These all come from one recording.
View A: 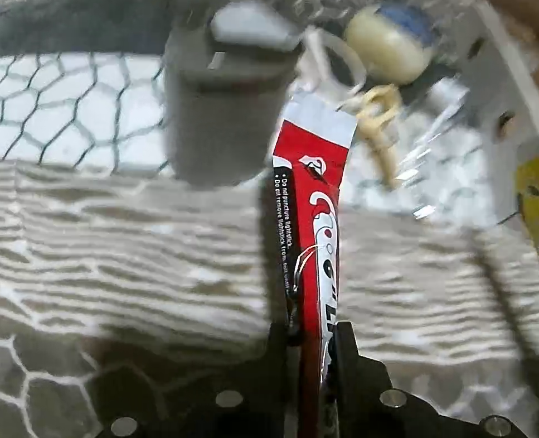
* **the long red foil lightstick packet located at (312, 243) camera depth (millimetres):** 121
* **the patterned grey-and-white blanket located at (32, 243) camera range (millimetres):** 140
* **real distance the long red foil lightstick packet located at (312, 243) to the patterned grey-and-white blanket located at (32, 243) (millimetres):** 134
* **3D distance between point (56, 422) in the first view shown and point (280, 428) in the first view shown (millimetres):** 111
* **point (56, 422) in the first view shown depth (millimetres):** 107
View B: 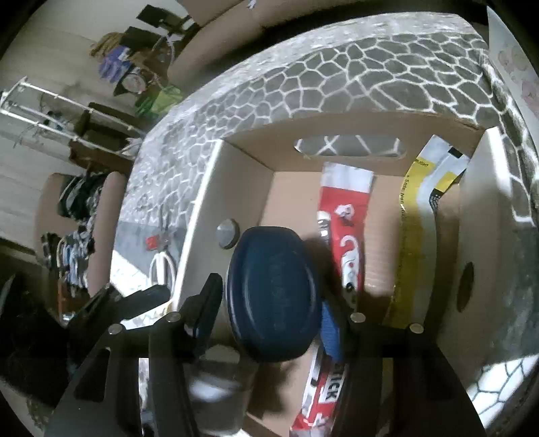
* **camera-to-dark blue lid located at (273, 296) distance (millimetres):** 90
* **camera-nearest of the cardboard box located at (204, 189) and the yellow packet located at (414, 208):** yellow packet
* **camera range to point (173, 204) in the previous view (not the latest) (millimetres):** 163
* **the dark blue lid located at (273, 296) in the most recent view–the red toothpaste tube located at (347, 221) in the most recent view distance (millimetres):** 67
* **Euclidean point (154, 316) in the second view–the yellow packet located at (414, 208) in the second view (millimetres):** 361
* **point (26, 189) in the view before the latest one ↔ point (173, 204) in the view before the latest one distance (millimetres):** 86
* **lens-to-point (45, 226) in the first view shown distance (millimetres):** 145
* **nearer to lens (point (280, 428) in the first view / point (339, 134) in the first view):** point (280, 428) in the first view
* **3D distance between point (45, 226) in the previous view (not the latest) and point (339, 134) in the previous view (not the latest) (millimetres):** 150
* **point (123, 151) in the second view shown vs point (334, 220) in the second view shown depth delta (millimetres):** 974
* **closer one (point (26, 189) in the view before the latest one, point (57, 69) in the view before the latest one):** point (26, 189) in the view before the latest one
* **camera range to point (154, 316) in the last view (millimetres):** 279
